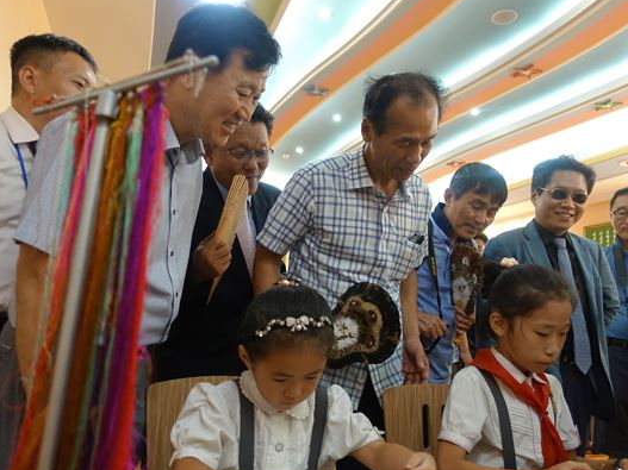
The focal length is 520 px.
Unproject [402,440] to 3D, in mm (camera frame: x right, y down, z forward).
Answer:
(225, 524, 1325)

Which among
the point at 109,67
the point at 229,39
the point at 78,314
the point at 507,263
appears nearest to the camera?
the point at 78,314

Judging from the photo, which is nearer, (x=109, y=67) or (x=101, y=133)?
(x=101, y=133)

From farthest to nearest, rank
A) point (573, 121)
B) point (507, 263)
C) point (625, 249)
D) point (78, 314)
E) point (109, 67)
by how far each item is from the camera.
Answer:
point (573, 121)
point (109, 67)
point (625, 249)
point (507, 263)
point (78, 314)

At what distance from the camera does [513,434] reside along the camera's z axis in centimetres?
118

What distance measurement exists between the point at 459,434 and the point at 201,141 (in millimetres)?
861

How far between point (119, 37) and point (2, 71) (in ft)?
4.43

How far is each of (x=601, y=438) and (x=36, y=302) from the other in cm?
272

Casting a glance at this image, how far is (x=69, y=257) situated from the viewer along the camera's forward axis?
0.45m

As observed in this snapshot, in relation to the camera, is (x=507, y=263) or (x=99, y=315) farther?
(x=507, y=263)

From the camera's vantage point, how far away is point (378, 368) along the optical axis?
1390 mm

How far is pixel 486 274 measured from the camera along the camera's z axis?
1.92 metres

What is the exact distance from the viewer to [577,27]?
4.42 meters

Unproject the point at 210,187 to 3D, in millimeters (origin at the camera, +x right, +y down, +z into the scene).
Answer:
(-335, -154, 1708)

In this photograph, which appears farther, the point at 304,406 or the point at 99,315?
the point at 304,406

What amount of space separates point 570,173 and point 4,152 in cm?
196

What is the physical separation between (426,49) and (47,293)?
5.36 m

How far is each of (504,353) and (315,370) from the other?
544mm

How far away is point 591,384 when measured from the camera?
1884 mm

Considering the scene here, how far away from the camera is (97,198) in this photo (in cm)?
42

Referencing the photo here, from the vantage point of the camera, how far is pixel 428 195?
1.60 m

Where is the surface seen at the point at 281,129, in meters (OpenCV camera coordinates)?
(-0.44, -1.46, 7.26)

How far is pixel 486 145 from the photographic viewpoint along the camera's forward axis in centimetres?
716
